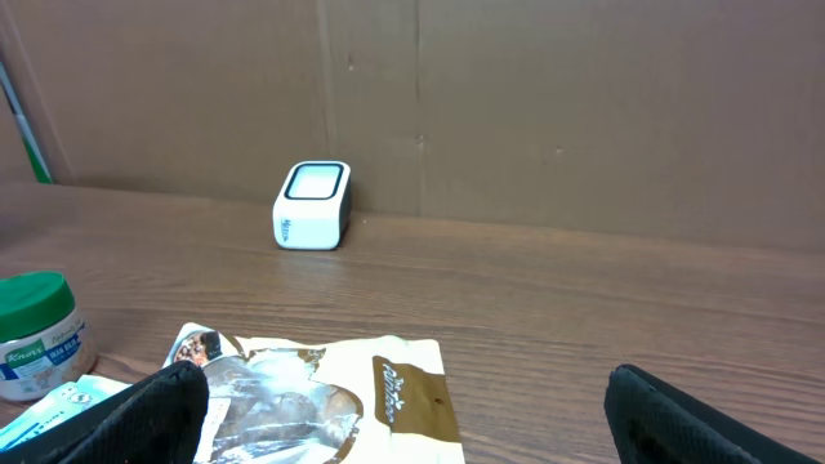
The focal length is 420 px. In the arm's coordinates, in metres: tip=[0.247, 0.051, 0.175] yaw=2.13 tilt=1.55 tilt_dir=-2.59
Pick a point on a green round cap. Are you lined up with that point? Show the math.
Green round cap: pixel (35, 294)
Where the gripper would land if lowered vertically: below the image
Error right in the image ≈ -0.291 m
Error up in the image ≈ 0.196 m
Image right, in the arm's axes = (cos(yaw), sin(yaw)) = (cos(2.13), sin(2.13)) = (-0.531, 0.848)
Image up, in the arm's axes = (-sin(yaw), cos(yaw)) = (-0.848, -0.531)
Move = error right · image right + error up · image up = -0.291 · (-0.531, 0.848) + 0.196 · (-0.848, -0.531) = (-0.012, -0.351) m
Target = tip + move = (0.247, 0.051) + (-0.012, -0.351) = (0.235, -0.300) m
Length of the move = √((-0.012)² + (-0.351)²) = 0.351 m
Lined up (within 0.02 m)? 0.351 ≥ 0.02, so no
